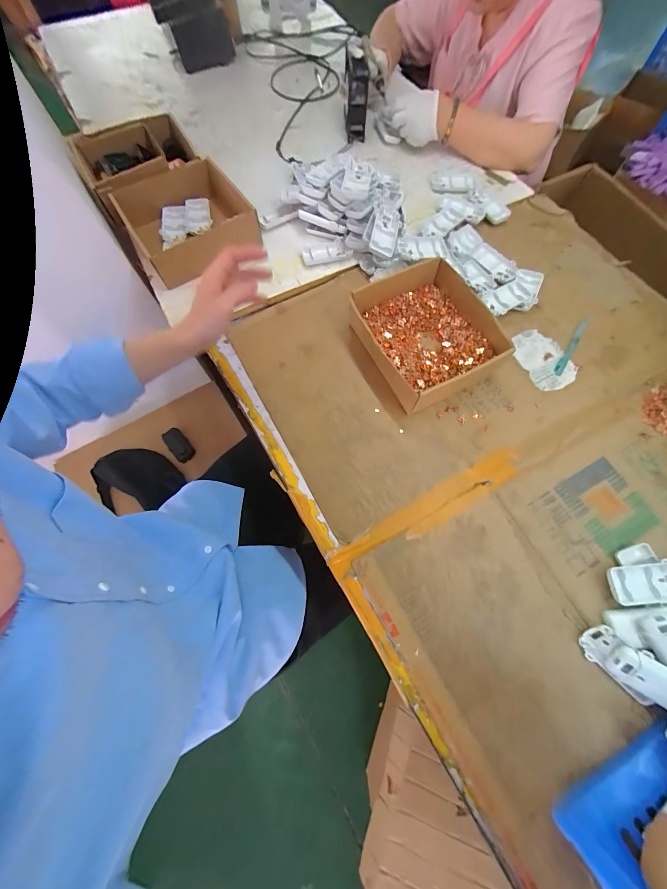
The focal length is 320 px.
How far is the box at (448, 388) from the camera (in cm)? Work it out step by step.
Opposite edges: (391, 275), (462, 390)
Actual size ≈ 22.6 cm
Size in the image = √((462 - 391)² + (390 - 275)²) = 135 px
Distance from the camera = focal length · actual size / size in the image = 320 · 22.6 / 135 = 53.6 cm
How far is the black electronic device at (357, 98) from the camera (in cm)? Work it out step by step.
Opposite edges: (357, 44), (357, 141)
Actual size ≈ 21.0 cm
Size in the image = 141 - 44 = 97 px
Distance from the camera = focal length · actual size / size in the image = 320 · 21.0 / 97 = 69.3 cm
